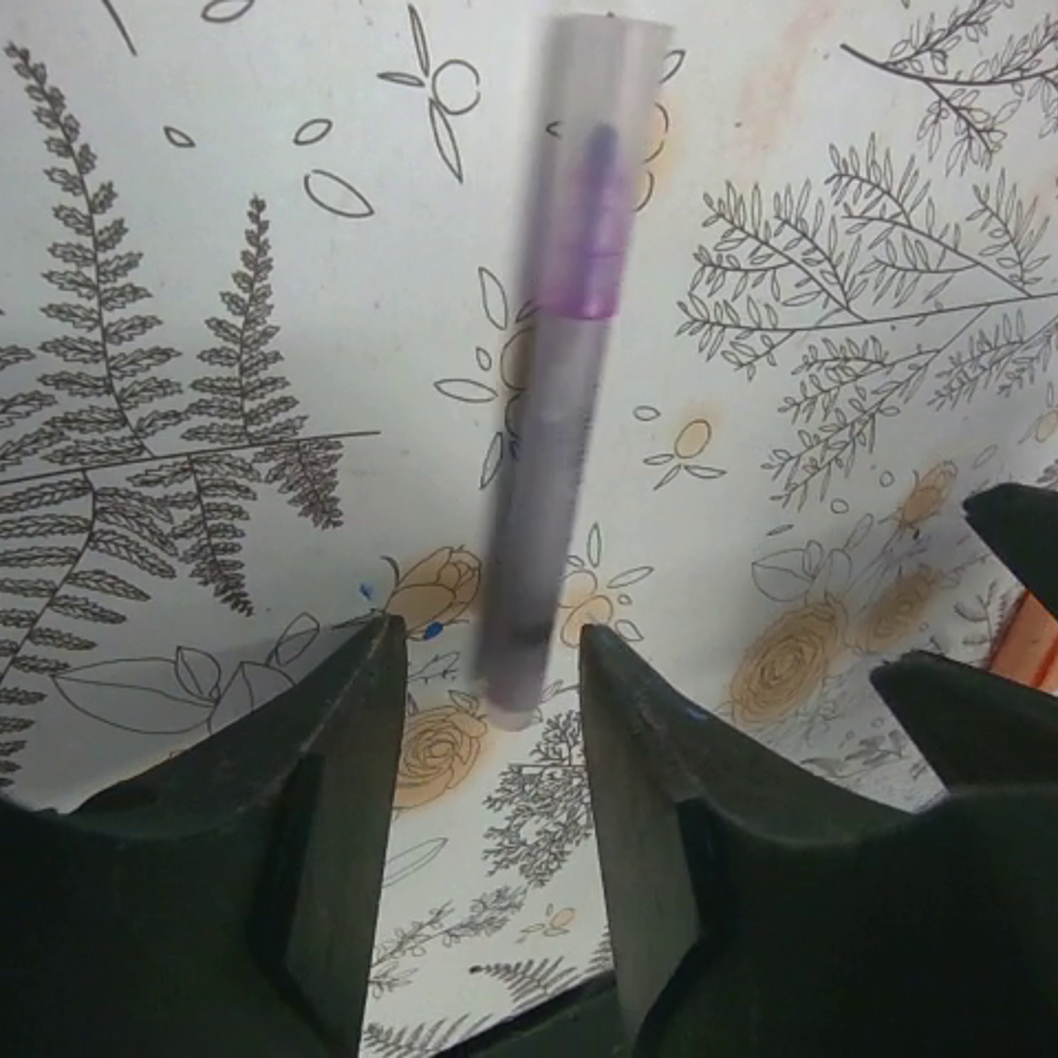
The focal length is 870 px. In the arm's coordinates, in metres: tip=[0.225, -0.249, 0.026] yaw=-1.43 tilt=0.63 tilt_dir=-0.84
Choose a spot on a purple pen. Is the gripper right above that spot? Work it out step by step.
Purple pen: at (613, 54)
Where the gripper would land: (460, 611)
Gap right in the image ≈ 0.025 m
Gap up in the image ≈ 0.088 m
Image right, in the arm's axes = (cos(yaw), sin(yaw)) = (cos(-1.43), sin(-1.43)) = (0.140, -0.990)
Image up, in the arm's axes = (-sin(yaw), cos(yaw)) = (0.990, 0.140)
Move = gap right × image right + gap up × image up = 0.025 × (0.140, -0.990) + 0.088 × (0.990, 0.140) = (0.091, -0.012) m
Target = tip + move = (0.225, -0.249) + (0.091, -0.012) = (0.316, -0.261) m
Length of the move = √(0.091² + (-0.012)²) = 0.092 m
Lined up (within 0.02 m)? 0.092 ≥ 0.02, so no
